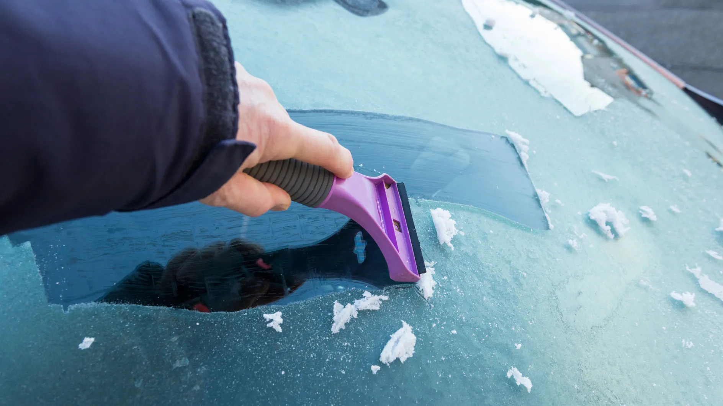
Tell me the distance from the camera to the ice scraper. Answer in a sentence.
Answer: The estimated depth of the ice scraper from the camera is 494 millimetres.
Tell me the distance from the camera to the snow clump located at (x=399, y=345). Answer in a sentence.
Answer: The estimated depth of the snow clump located at (x=399, y=345) from the camera is 474 millimetres.
Tell me the distance from the camera to the black rubber blade. Answer in a sentence.
Answer: The estimated depth of the black rubber blade from the camera is 549 millimetres.
Tell me the distance from the camera to the gray ribbed handle located at (x=296, y=179). Answer in a sentence.
Answer: The estimated depth of the gray ribbed handle located at (x=296, y=179) from the camera is 452 millimetres.
